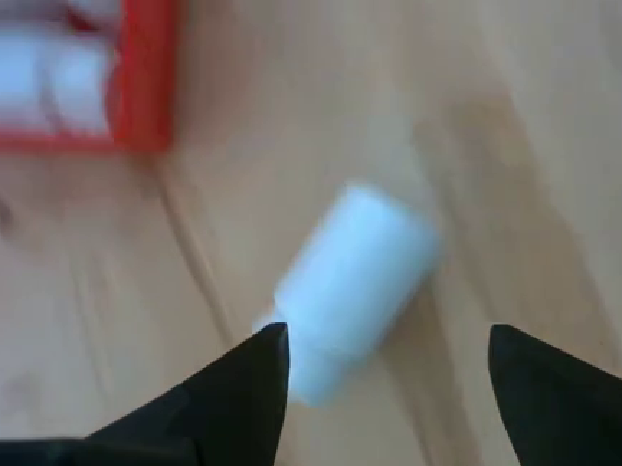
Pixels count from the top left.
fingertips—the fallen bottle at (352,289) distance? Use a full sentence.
The separation between the fingertips and the fallen bottle at (352,289) measures 5.3 centimetres.
